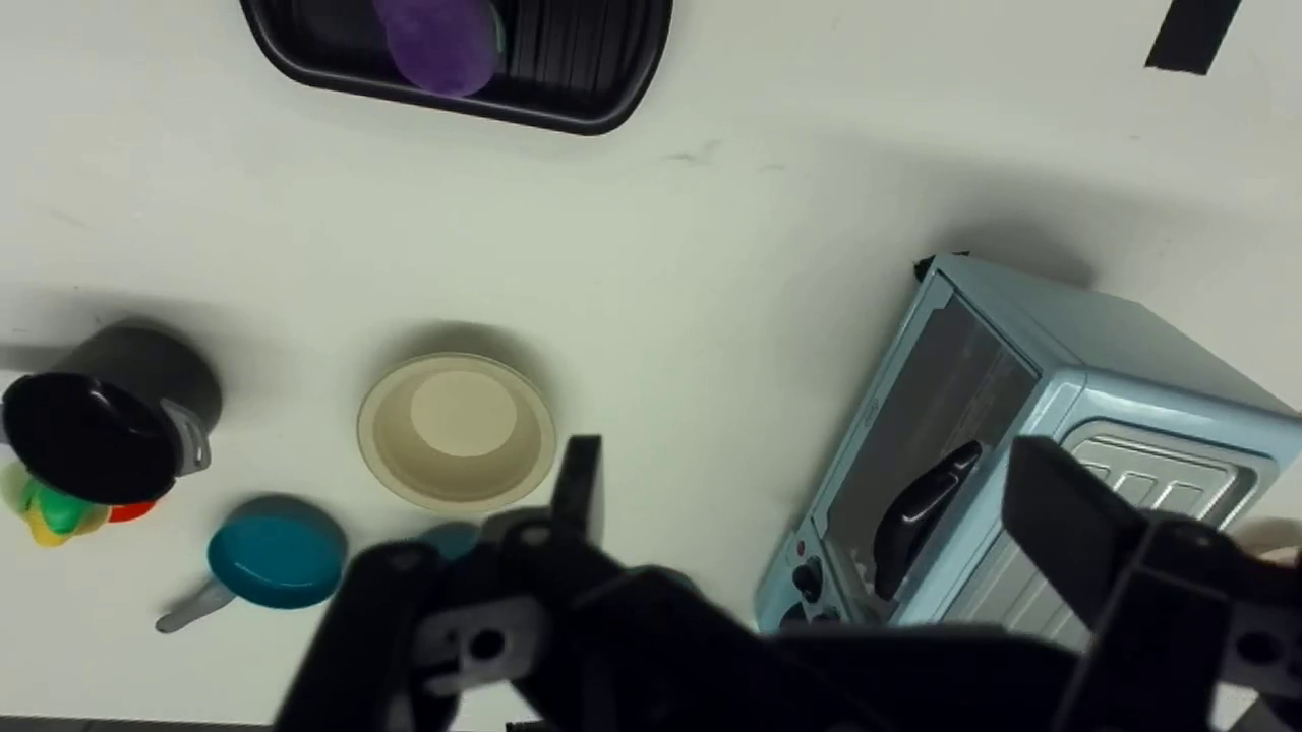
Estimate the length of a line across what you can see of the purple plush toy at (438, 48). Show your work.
Real size ~ 6.5 cm
Opposite edges: (389, 48), (497, 48)
Apparent size = 497 - 389 = 108 px
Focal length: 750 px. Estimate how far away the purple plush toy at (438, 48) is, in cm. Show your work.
Depth = focal length * real size / apparent size = 750 * 6.5 / 108 = 45.1 cm
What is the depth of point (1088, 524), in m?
0.129
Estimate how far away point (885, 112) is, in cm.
53.4
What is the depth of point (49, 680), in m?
0.756
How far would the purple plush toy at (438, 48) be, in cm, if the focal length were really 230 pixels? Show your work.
Depth = focal length * real size / apparent size = 230 * 6.5 / 108 = 13.8 cm
